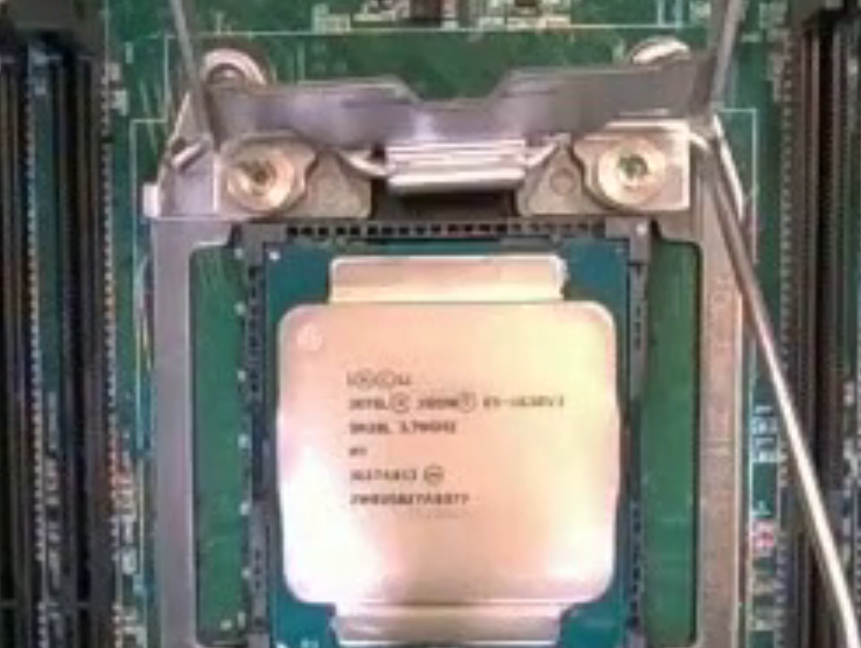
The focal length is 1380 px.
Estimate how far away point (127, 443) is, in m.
0.18
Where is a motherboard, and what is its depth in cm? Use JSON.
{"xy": [330, 12], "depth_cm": 17.9}
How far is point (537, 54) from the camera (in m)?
0.18
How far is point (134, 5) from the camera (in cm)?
18.0
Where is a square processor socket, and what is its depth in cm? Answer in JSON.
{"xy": [446, 418], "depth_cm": 17.6}
